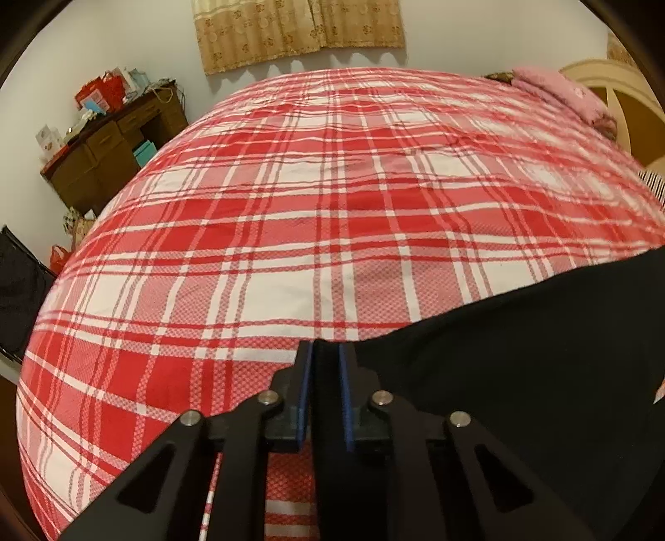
front-most of pixel (440, 311), pixel (214, 116): Pixel (440, 311)
pixel (131, 174) depth from viewpoint: 1116 millimetres
larger camera distance pixel (289, 406) or pixel (504, 266): Pixel (504, 266)
pixel (285, 428) camera distance: 68 millimetres
sensor-to-pixel (329, 73) distance: 719 millimetres
